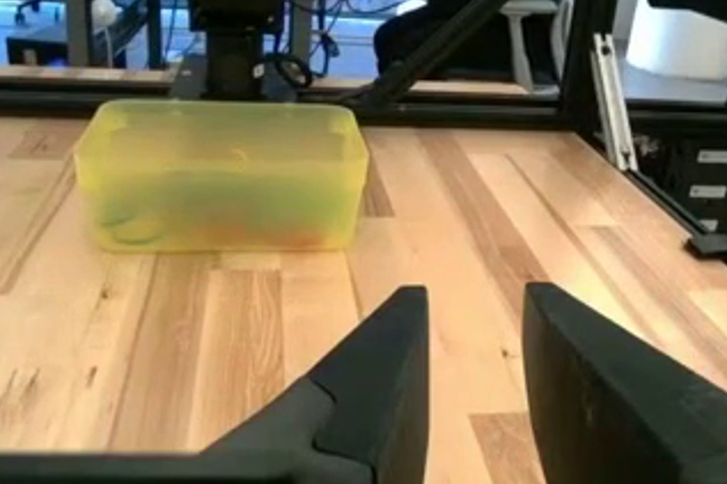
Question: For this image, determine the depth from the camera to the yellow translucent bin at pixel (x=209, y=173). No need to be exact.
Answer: 47 centimetres.

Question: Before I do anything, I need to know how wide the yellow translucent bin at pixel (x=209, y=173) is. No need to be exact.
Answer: 18 centimetres.

